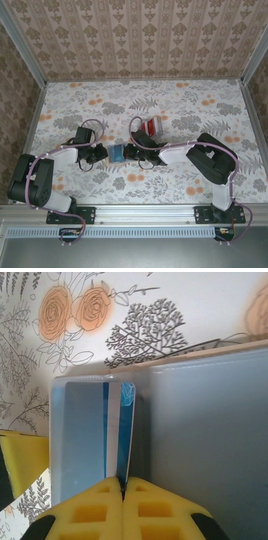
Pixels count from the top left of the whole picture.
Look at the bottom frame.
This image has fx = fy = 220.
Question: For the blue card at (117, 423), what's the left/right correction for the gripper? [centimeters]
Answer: 0.2 left

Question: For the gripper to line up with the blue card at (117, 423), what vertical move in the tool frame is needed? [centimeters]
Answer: 2.4 up

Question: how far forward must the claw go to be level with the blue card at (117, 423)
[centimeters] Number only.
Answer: 1.4

